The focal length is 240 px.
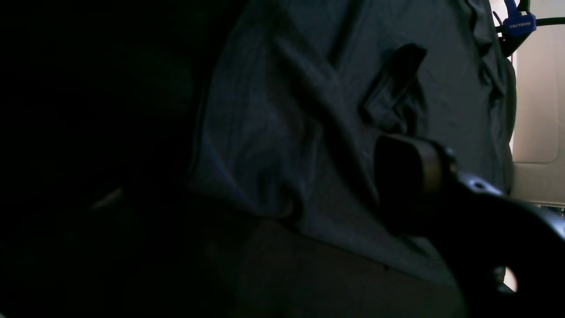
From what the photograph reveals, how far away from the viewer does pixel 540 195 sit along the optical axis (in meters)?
0.613

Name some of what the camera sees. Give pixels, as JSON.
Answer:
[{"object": "blue clamp", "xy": [520, 23]}]

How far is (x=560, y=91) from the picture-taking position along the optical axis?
0.618 m

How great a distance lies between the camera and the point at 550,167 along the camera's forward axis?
0.619m

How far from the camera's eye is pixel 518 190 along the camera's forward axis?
645mm

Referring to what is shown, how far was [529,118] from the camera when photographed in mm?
652

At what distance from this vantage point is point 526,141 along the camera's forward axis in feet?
2.146
